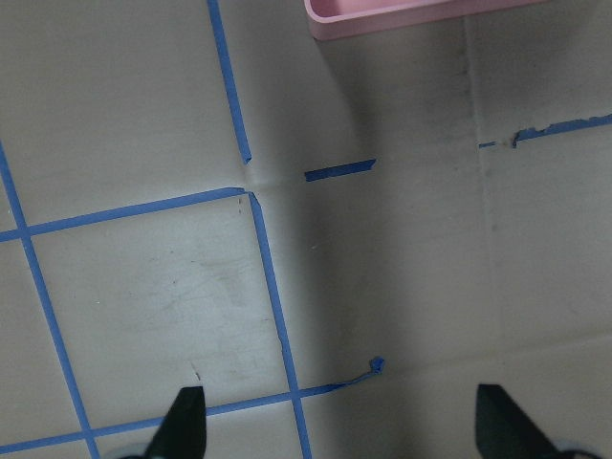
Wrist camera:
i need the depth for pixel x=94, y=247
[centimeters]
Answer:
About 46.0 cm.
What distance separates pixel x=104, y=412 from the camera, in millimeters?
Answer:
About 496 mm.
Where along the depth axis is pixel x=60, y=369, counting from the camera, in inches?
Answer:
About 19.1 in.
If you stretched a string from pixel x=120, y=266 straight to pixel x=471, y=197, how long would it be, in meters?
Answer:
About 0.376 m.
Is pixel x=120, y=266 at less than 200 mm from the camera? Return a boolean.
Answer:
False
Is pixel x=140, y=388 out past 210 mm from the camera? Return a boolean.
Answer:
True
